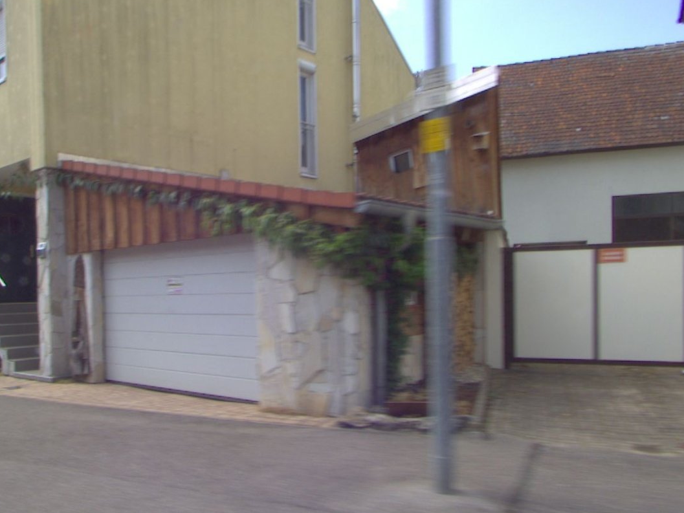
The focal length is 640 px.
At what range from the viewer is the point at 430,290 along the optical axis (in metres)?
8.54

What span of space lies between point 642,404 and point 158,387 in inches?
233

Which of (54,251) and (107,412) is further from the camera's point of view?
(54,251)

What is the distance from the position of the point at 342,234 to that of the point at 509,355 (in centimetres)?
442

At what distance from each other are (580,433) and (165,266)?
17.5ft

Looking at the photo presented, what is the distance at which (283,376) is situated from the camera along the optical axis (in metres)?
6.92

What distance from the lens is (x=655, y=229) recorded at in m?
24.6

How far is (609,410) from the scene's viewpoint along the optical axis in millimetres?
7319

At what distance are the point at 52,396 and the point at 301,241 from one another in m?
4.25

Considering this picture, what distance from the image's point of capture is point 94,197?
9.09 m

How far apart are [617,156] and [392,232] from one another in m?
20.3

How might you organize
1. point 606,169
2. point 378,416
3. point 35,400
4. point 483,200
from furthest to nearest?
point 606,169 → point 483,200 → point 35,400 → point 378,416

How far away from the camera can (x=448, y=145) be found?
416cm

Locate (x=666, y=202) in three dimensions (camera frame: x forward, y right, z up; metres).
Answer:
(24.50, 11.07, 1.72)

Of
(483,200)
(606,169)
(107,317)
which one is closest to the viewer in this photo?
(107,317)

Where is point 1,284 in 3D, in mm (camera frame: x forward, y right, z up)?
(11761, -6744, -490)

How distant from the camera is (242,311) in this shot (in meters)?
7.65

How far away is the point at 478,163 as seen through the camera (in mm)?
11619

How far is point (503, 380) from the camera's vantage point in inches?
358

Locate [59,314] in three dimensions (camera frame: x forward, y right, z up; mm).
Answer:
(9461, -4459, -862)

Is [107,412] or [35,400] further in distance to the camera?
[35,400]

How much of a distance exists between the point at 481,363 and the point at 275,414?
13.8ft

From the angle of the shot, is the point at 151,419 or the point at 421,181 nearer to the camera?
the point at 151,419
